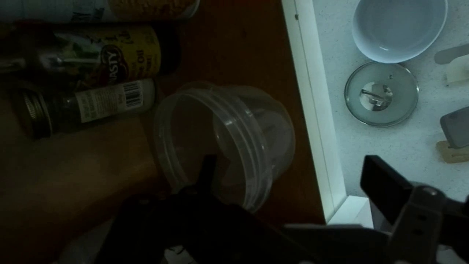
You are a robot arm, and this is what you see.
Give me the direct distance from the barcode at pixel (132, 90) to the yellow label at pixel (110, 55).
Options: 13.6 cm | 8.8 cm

8.8 cm

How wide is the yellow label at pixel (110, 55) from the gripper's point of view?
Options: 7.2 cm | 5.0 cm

5.0 cm

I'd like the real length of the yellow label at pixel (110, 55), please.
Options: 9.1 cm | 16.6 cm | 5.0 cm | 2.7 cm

9.1 cm

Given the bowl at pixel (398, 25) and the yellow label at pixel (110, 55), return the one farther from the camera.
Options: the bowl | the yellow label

the bowl

